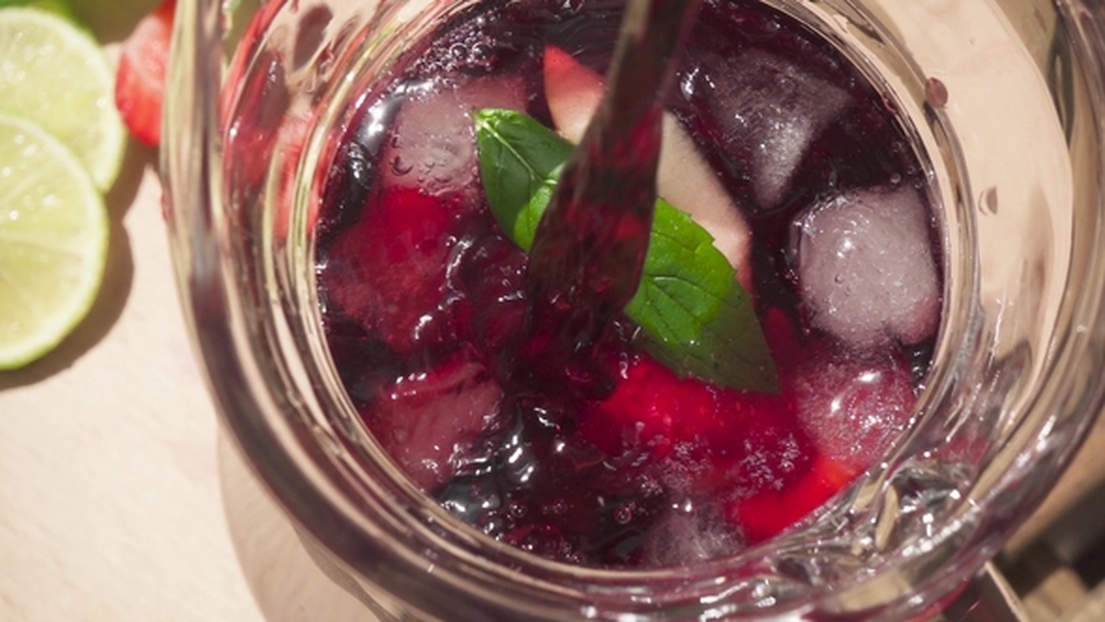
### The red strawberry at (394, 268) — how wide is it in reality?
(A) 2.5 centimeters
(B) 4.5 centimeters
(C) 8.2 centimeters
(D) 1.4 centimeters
A

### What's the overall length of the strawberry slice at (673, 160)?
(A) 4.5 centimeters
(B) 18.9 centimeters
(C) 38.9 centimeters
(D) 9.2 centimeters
A

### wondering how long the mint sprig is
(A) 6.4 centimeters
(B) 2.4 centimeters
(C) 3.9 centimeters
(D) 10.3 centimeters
A

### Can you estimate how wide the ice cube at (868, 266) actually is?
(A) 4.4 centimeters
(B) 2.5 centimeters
B

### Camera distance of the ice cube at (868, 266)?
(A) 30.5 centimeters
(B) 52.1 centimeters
A

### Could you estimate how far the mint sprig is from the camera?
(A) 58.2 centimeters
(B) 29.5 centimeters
B

